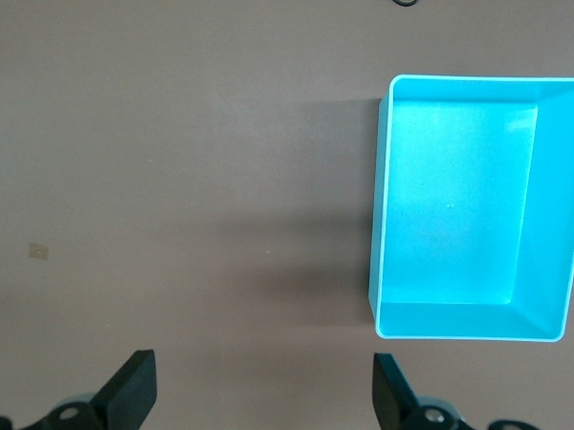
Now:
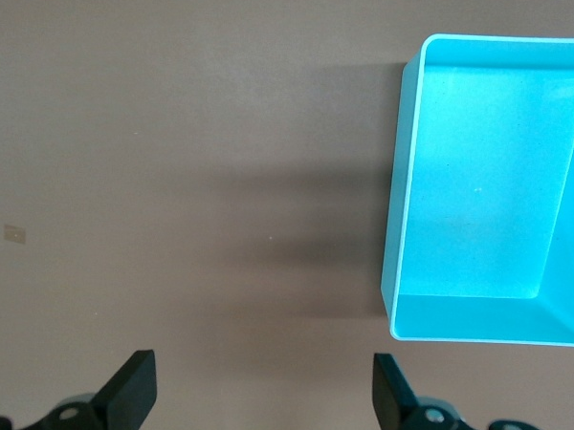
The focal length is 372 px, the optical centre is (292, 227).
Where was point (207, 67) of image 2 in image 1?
[212, 104]
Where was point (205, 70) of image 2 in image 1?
[210, 107]
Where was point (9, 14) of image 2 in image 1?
[48, 65]
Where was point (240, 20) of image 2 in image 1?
[241, 66]
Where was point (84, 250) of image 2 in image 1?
[100, 265]
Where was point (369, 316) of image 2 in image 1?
[360, 323]
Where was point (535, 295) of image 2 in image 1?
[509, 301]
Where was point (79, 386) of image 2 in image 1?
[89, 396]
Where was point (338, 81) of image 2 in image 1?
[324, 115]
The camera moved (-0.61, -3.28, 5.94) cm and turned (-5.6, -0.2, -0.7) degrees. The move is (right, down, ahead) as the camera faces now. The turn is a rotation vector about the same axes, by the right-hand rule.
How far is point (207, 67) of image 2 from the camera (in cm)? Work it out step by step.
Same point in image 1: (212, 104)
Lens distortion: small
Corrected for the turn = (212, 104) rotated by (5.6, 0.2, 0.7) degrees = (212, 61)
Disparity in y = 61 − 67 = -6 px, too small to triangulate
Depth by eye ≈ 44.3 cm
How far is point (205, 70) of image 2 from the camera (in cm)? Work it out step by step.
Same point in image 1: (210, 107)
Lens distortion: small
Corrected for the turn = (210, 107) rotated by (5.6, 0.2, 0.7) degrees = (210, 64)
Disparity in y = 64 − 70 = -6 px, too small to triangulate
Depth by eye ≈ 44.4 cm
